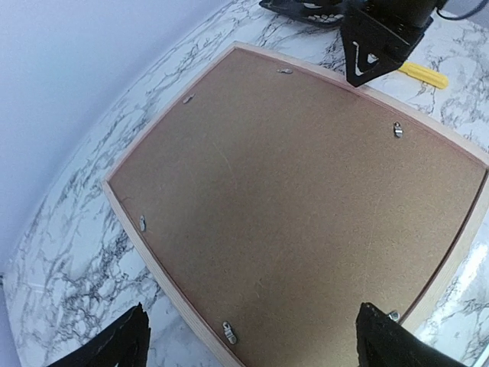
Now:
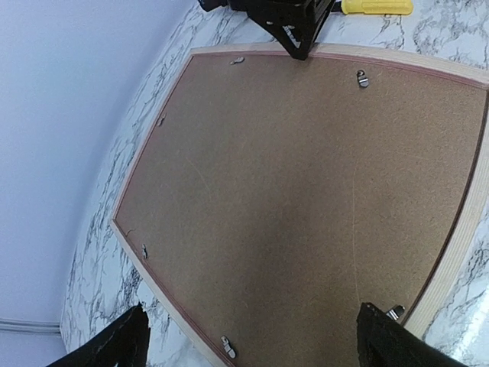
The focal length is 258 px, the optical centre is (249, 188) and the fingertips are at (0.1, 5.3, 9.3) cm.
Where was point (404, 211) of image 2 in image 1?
[410, 241]
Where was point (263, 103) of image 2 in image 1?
[306, 119]
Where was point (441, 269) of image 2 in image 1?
[431, 289]
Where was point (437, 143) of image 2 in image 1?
[443, 197]
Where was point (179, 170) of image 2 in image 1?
[203, 153]
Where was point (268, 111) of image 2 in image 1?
[310, 127]
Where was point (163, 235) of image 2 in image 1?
[171, 212]
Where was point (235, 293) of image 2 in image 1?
[248, 282]
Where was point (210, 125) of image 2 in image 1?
[247, 121]
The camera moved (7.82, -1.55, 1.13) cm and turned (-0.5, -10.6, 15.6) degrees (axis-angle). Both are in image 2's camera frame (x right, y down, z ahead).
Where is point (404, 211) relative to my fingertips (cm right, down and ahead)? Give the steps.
In image 1: (410, 241)
Lens distortion: too large to triangulate
Depth by eye ≈ 15.6 cm
Right of the camera ≈ 10.7 cm
Down from the camera ≈ 1.6 cm
Offset = (right, down, depth) − fingertips = (10.7, 1.6, 15.6) − (0.1, 5.3, 9.3) = (10.6, -3.7, 6.3) cm
If I closed now, would that point be between the fingertips? no
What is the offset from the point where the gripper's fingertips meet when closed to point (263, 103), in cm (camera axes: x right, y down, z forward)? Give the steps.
In image 1: (306, 119)
Lens distortion: small
With the camera's turn undone = (306, 119) rotated by (0.5, 10.6, -15.6) degrees = (336, 93)
Parallax in x = 336 − 263 = 73 px
Pixels from centre = 336 − 249 = 87 px
Depth = (focal length × move right − pixels from centre × move ahead) / parallax = (258 × 7.82 − 87 × 1.13) / 73 = (2017.56 − 98.31) / 73 = 1919.25 / 73 = 26.3 cm
Right of the camera ≈ 1.5 cm
Down from the camera ≈ -9.0 cm
Offset = (right, down, depth) − fingertips = (1.5, -9.0, 26.3) − (0.1, 5.3, 9.3) = (1.4, -14.3, 17.0) cm
If I closed now, would that point be between the fingertips? no
